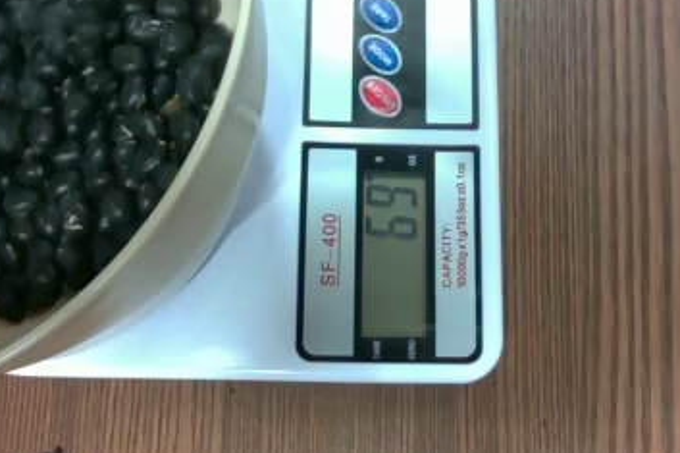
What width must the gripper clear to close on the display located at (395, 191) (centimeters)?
2.0 cm
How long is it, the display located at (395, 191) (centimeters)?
5.1 cm
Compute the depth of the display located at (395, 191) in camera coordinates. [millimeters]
196 mm
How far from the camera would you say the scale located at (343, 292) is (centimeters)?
19.1 cm
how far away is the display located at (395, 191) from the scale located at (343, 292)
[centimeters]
3.5 cm
